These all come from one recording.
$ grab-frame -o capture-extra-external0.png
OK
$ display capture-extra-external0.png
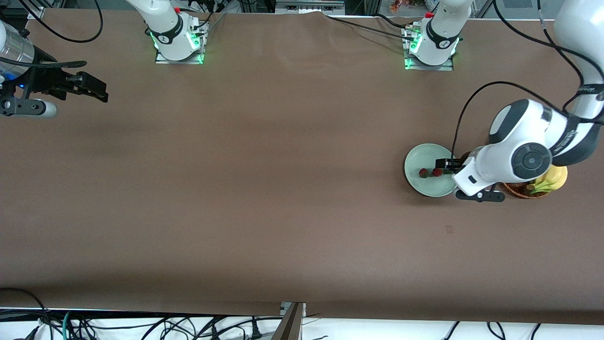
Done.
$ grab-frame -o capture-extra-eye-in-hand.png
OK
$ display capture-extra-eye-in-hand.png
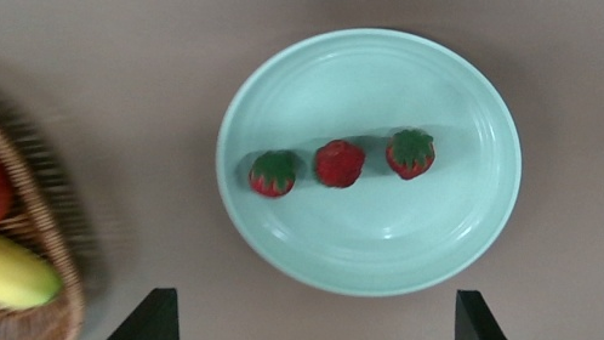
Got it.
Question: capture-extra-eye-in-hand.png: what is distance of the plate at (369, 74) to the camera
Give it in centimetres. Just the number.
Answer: 29.8

